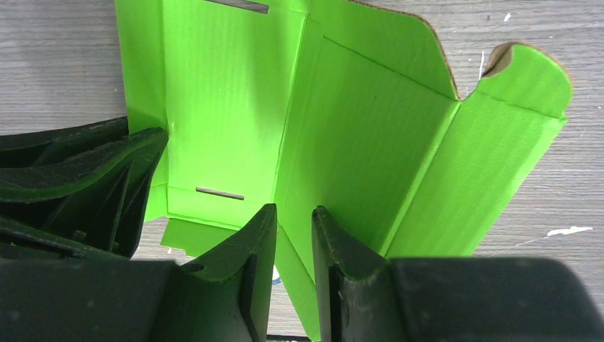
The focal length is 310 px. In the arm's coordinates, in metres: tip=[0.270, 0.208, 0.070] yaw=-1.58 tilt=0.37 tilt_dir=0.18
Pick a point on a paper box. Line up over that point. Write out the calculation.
Paper box: at (300, 96)
Spot straight below the gripper: (296, 184)
Error right in the image: about 0.002 m
Error up in the image: about 0.043 m
Image right, in the arm's axes = (cos(yaw), sin(yaw)) = (cos(-1.58), sin(-1.58)) = (-0.009, -1.000)
Image up, in the arm's axes = (-sin(yaw), cos(yaw)) = (1.000, -0.009)
Move = error right * image right + error up * image up = 0.002 * (-0.009, -1.000) + 0.043 * (1.000, -0.009) = (0.043, -0.002) m
New position = tip + move = (0.270, 0.208) + (0.043, -0.002) = (0.313, 0.206) m
Distance to move = sqrt(0.043^2 + (-0.002)^2) = 0.043 m
Lined up before the move (within 0.02 m)? 0.043 >= 0.02, so no
